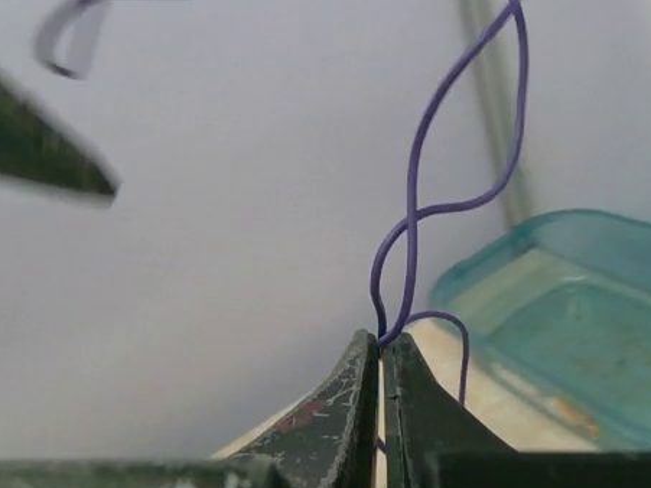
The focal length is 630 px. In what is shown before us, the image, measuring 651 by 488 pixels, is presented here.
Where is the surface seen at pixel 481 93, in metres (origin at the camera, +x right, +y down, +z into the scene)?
(0.199, -0.191, 0.778)

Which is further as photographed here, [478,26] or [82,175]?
[478,26]

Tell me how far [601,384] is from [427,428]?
1.861 ft

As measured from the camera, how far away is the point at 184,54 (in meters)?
0.619

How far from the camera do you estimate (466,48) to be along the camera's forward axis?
29.77 inches

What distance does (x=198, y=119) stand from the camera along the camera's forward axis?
0.641m

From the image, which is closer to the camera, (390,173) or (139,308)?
(139,308)

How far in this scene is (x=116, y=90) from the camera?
23.72 inches

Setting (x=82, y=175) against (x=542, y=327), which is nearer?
(x=82, y=175)

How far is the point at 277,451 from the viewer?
7.8 cm

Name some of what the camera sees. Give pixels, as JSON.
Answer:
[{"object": "thin dark purple-black cable", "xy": [422, 159]}]

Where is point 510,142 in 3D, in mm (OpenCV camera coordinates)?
(242, -133, 796)

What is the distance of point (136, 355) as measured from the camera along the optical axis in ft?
2.214

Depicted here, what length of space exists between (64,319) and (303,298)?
0.829 feet

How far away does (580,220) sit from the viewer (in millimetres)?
709

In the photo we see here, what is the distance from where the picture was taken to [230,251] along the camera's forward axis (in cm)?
69.1

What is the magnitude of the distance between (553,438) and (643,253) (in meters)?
0.252

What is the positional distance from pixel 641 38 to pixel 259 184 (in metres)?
0.413
